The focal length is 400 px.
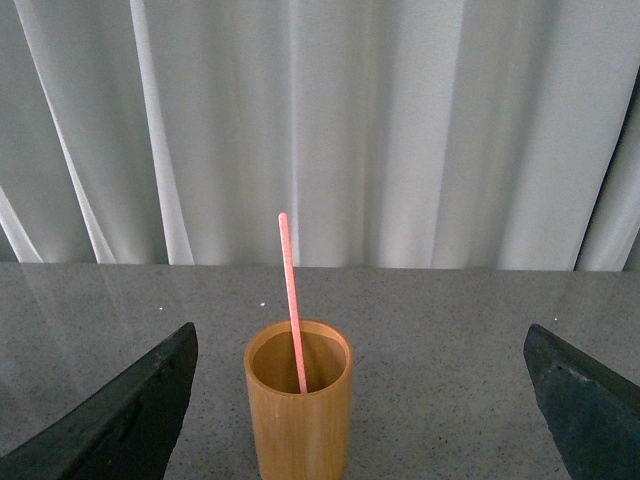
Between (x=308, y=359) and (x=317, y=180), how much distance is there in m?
0.297

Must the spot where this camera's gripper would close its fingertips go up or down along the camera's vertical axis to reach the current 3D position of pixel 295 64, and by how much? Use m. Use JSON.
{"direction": "up", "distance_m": 0.245}

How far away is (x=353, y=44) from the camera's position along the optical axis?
49.2cm

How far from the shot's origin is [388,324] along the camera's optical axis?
53.4cm

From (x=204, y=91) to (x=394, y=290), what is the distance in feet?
1.266

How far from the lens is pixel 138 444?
0.074 m

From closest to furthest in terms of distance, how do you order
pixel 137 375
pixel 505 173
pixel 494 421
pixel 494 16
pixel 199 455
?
pixel 137 375
pixel 199 455
pixel 494 421
pixel 494 16
pixel 505 173

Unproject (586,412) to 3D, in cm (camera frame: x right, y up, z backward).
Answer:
(5.3, -3.4, -7.9)

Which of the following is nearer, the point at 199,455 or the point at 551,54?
the point at 199,455

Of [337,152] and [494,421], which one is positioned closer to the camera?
[494,421]

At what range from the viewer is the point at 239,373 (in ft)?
1.518

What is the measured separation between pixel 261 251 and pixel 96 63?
0.355 meters

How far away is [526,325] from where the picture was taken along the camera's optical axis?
53.0 cm

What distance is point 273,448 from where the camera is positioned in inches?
11.97

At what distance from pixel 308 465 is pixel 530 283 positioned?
464mm

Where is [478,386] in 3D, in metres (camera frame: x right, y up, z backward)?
(0.176, -0.157, -0.440)

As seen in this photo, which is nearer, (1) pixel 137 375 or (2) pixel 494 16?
(1) pixel 137 375

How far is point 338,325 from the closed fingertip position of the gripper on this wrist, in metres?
0.441

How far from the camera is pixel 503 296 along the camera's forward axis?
0.584 metres

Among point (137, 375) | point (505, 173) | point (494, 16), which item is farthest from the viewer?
point (505, 173)

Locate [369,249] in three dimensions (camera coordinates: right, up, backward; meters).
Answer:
(0.082, -0.007, -0.667)

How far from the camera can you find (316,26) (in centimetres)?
47.0

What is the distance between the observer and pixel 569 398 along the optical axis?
83 mm

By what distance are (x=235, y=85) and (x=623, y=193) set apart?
0.574 metres

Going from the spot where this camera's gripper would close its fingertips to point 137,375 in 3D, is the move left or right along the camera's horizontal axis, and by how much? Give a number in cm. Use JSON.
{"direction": "left", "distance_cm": 4.4}

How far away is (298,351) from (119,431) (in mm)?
267

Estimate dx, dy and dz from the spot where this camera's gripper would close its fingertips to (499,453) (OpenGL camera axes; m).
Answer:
(0.161, -0.174, -0.272)
